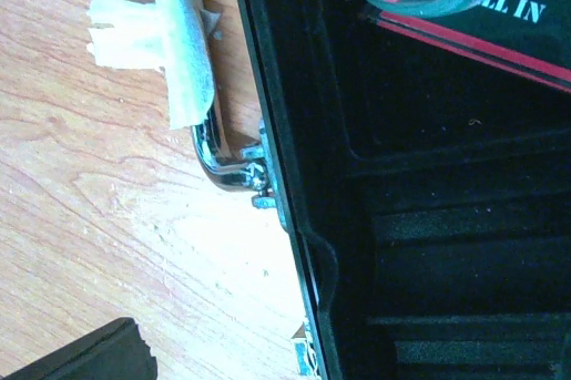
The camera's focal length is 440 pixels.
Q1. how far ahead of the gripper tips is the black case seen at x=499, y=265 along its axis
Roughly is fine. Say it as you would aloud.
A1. Three centimetres.

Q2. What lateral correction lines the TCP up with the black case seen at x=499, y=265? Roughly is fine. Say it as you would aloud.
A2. Four centimetres to the right.

